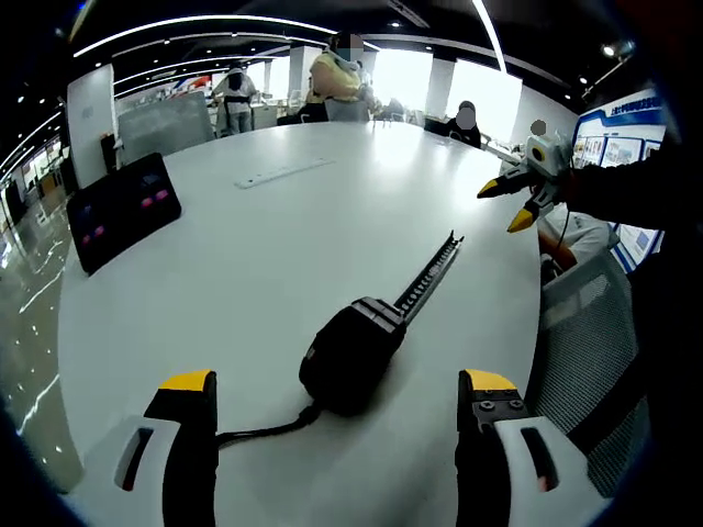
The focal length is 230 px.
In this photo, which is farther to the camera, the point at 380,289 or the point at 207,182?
the point at 207,182

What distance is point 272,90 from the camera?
4708mm

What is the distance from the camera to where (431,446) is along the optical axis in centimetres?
15.1

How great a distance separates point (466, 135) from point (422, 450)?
7.573ft

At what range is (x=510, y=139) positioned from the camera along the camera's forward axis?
3.52m

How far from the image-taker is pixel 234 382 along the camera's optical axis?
6.84 inches

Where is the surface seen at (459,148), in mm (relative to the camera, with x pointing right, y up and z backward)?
(768, 803, -1273)

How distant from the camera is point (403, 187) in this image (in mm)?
538

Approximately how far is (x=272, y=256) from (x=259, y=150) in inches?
22.02

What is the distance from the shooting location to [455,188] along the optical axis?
1.991 ft

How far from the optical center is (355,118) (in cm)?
139.6

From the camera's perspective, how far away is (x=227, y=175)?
50.3 centimetres

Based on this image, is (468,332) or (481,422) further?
(468,332)

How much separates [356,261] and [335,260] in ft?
0.09

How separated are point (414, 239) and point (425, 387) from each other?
0.24 metres

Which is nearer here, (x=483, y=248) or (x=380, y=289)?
(x=380, y=289)

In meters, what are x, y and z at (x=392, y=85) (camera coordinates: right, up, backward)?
(1.160, 4.486, -4.292)
